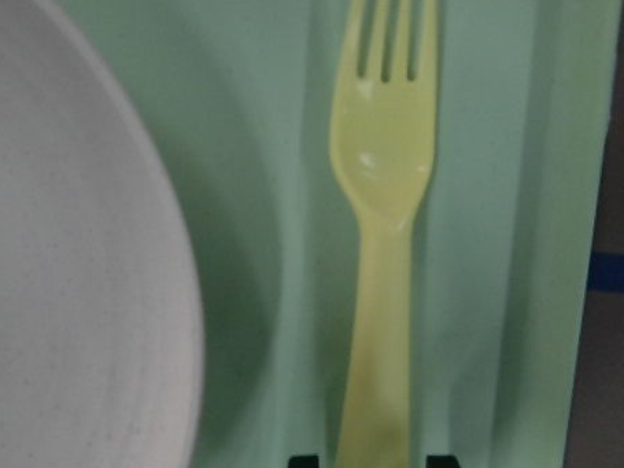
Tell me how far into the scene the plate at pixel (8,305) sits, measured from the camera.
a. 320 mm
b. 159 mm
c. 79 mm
b. 159 mm
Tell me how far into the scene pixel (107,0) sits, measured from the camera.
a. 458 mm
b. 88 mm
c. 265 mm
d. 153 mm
d. 153 mm
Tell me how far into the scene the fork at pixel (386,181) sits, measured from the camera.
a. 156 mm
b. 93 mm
a. 156 mm
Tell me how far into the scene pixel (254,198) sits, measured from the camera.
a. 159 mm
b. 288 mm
a. 159 mm
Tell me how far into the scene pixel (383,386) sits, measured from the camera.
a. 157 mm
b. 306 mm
a. 157 mm
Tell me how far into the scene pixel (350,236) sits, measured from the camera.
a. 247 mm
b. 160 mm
b. 160 mm
